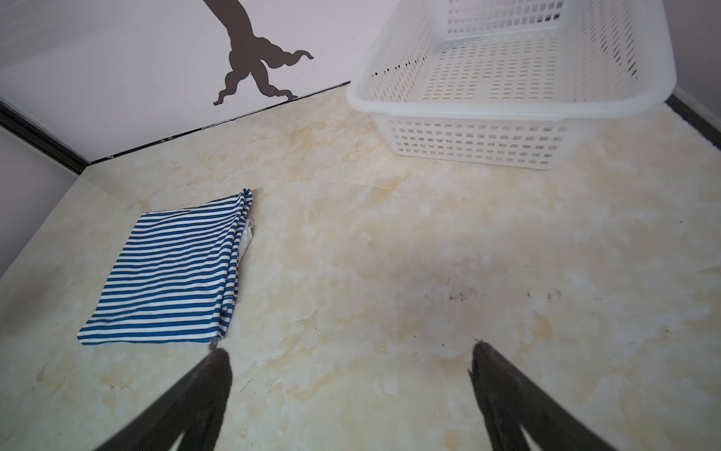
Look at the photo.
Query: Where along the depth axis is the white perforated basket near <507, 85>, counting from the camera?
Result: ~36.5 centimetres.
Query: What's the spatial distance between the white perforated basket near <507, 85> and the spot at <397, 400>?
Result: ~40.2 centimetres.
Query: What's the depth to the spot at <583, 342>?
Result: ~19.6 centimetres.
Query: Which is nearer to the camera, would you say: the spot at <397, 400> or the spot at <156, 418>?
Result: The spot at <156, 418>.
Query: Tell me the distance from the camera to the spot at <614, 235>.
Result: ~22.8 centimetres.
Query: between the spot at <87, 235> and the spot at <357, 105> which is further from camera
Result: The spot at <87, 235>.
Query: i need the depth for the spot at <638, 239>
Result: ~22.1 centimetres.
